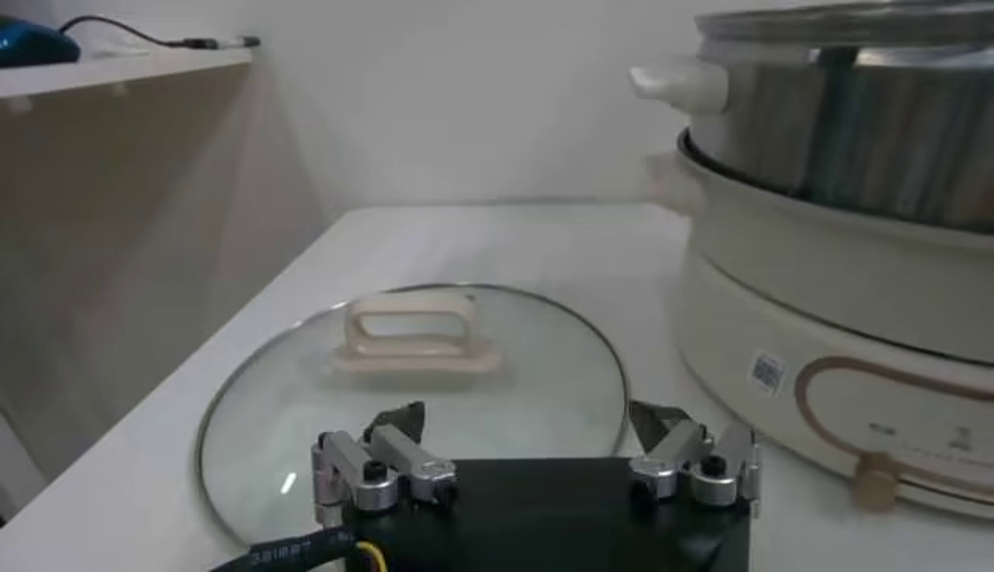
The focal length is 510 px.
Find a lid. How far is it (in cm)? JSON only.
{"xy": [482, 350], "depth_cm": 33.8}
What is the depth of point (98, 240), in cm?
78.0
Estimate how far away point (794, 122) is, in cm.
21.7
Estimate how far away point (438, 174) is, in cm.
67.9
